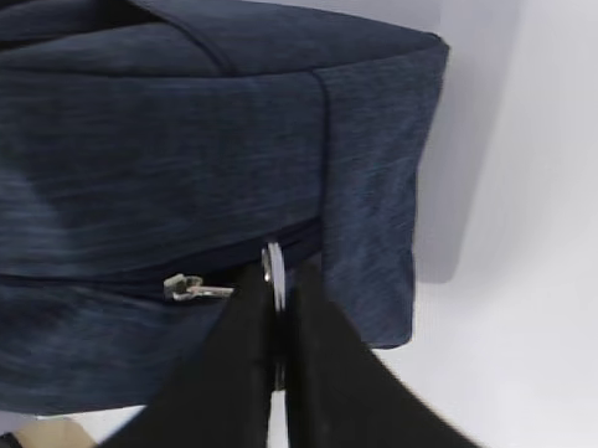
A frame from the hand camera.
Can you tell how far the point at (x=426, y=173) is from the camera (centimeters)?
26 centimeters.
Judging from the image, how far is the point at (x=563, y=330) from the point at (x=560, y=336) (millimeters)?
Just about 3 millimeters.
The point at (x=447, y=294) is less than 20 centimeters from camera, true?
No.
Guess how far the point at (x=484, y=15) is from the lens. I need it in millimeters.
I'd say 235 millimeters.
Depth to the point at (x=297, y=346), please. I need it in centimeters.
The depth is 9 centimeters.
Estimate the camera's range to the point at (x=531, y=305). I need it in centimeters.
The depth is 25 centimeters.
